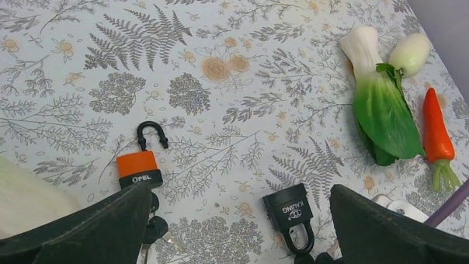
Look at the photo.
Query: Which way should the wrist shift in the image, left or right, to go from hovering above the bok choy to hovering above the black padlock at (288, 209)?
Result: left
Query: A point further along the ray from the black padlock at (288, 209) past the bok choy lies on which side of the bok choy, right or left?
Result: right
